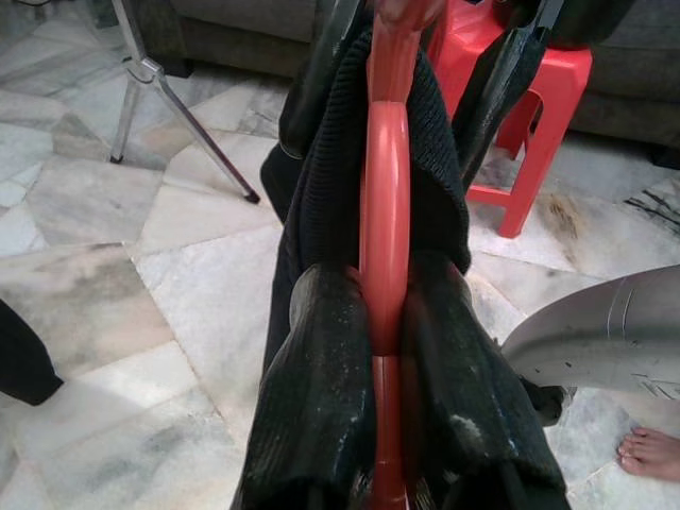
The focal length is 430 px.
Which one is less deep in the scene, the spot at (70,84) or the spot at (645,439)?
Options: the spot at (70,84) | the spot at (645,439)
the spot at (645,439)
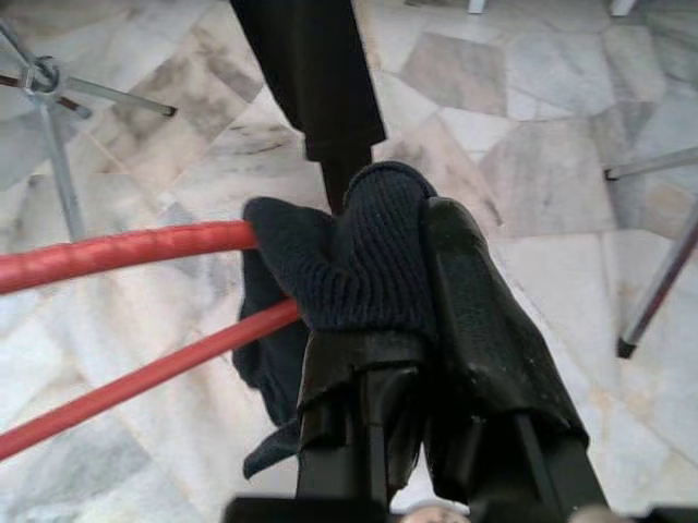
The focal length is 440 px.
Which one is less deep in the scene, the spot at (275,151) or the spot at (119,344)?
Options: the spot at (275,151) | the spot at (119,344)
the spot at (119,344)
